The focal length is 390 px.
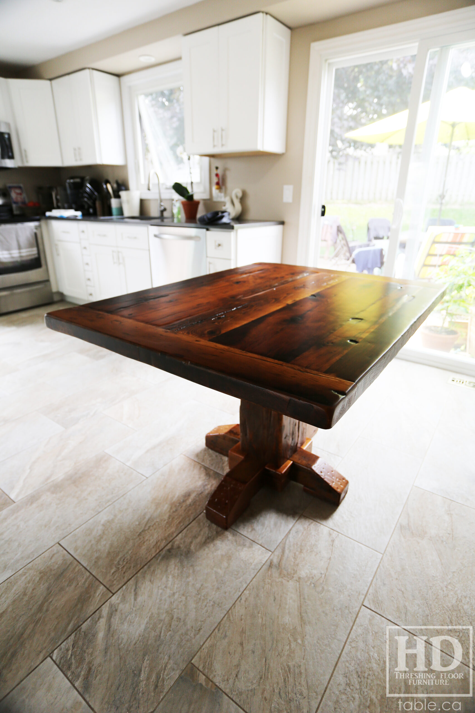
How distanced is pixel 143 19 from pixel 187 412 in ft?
10.1

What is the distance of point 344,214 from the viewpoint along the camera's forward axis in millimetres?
3066

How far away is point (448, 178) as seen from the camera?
252 cm

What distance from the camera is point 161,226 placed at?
318 centimetres

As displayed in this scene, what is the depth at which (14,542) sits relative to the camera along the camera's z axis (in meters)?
1.34

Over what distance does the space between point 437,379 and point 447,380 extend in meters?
0.06

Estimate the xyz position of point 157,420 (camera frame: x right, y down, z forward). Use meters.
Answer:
(-0.42, 0.34, 2.06)

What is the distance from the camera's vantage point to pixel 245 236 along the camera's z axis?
9.35 ft

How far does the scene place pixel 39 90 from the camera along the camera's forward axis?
157 inches

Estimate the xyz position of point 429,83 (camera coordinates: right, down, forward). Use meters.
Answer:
(1.18, -1.68, 2.42)

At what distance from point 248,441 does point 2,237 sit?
330 centimetres

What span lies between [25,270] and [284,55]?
9.76 ft

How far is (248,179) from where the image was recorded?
3309 mm

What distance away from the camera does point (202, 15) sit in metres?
2.77

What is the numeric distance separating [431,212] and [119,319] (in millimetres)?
2371

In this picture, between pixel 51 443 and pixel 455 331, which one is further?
pixel 455 331

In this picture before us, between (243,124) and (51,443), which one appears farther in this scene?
(243,124)

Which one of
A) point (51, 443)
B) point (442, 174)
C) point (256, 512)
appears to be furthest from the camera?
point (442, 174)

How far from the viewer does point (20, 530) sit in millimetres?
1387

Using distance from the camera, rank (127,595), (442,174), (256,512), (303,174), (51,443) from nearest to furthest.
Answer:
1. (127,595)
2. (256,512)
3. (51,443)
4. (442,174)
5. (303,174)

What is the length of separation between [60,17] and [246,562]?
3980mm

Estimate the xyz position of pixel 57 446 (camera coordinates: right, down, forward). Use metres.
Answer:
(-0.85, 0.42, 1.86)
